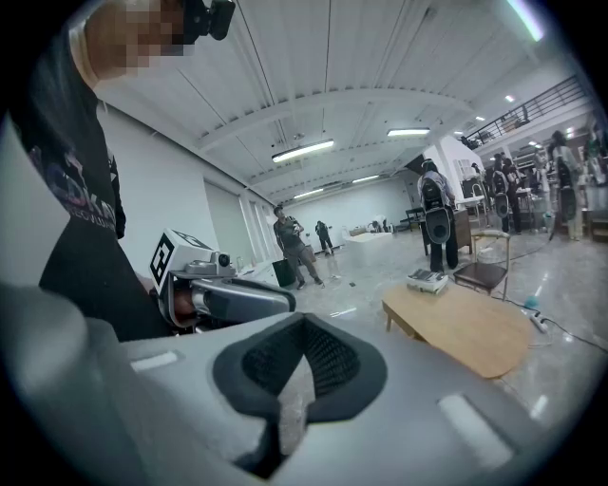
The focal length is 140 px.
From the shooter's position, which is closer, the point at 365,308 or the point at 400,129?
the point at 365,308

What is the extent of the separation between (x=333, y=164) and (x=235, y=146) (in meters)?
2.962

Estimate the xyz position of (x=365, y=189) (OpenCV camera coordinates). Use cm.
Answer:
(212.4, -187.4, 467.7)

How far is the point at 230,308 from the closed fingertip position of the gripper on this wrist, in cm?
6.1

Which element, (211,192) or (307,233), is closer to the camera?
(211,192)

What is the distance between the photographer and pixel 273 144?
2464 millimetres

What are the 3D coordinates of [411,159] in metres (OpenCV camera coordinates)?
(3.870, -2.995, 4.066)

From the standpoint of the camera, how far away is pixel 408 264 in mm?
2378

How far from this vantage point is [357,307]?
67.51 inches

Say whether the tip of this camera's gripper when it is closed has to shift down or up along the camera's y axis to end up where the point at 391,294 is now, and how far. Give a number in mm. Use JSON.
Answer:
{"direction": "down", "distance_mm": 353}

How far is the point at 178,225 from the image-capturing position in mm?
1333

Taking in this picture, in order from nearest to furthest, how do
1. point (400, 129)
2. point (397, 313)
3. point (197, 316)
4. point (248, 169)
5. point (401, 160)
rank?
1. point (197, 316)
2. point (397, 313)
3. point (400, 129)
4. point (248, 169)
5. point (401, 160)

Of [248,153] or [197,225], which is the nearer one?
[197,225]

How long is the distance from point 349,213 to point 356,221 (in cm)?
40.0

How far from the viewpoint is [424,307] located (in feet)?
2.242

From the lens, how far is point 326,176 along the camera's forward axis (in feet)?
15.364

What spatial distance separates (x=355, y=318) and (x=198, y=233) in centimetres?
223.9

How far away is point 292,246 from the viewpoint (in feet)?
8.638

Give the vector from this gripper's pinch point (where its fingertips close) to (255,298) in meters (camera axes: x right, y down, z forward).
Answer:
(-0.036, -0.004, 0.010)

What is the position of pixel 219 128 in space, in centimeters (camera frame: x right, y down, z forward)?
(-123.3, -165.2, 157.2)

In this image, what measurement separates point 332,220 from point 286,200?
5.665 ft

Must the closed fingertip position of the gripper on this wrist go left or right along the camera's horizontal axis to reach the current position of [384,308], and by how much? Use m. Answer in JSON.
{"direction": "right", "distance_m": 0.629}

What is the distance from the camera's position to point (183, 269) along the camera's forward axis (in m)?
0.127

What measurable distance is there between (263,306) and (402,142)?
5.214 metres

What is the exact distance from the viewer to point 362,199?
471.5 centimetres

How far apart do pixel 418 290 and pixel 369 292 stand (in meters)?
1.188

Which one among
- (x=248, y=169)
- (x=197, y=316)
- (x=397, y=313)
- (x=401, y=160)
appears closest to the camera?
(x=197, y=316)
